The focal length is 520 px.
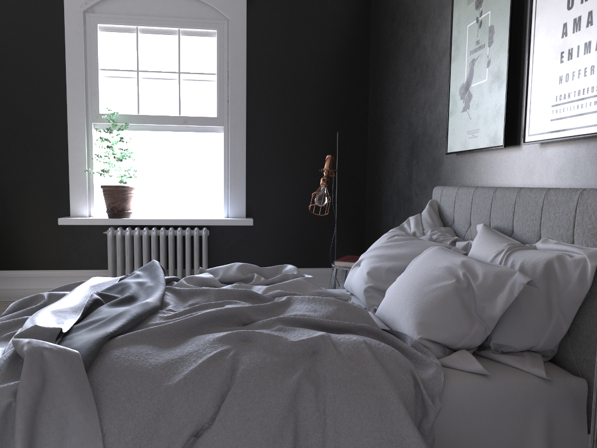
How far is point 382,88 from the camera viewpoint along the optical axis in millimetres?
5344

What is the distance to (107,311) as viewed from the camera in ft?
7.64

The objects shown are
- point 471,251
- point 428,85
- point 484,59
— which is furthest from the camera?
point 428,85

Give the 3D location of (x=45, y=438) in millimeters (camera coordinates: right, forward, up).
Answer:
(-777, 1589, -627)

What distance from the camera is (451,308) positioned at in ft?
7.02

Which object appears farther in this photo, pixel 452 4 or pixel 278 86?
pixel 278 86

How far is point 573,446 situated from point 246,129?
4.54 m

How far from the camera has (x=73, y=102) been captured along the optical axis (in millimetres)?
5339

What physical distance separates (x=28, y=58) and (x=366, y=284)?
14.9ft

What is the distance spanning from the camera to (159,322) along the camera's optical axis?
2.27m

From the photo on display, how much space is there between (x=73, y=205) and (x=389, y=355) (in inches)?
176

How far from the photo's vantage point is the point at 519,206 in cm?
252

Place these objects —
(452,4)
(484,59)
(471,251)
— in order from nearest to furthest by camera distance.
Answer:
1. (471,251)
2. (484,59)
3. (452,4)

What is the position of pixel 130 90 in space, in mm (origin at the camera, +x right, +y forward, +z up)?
(-1768, 5454, 1515)

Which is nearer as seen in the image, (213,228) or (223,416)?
(223,416)

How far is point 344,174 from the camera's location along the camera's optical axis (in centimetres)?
592

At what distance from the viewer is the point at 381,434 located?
1.72 metres

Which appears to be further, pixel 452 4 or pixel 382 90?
pixel 382 90

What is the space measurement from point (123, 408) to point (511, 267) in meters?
1.63

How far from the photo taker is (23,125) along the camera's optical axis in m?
5.43

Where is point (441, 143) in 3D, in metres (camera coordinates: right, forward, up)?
(1.07, 3.87, 0.68)

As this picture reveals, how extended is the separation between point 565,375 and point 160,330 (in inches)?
63.4

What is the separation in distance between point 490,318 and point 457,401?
37cm
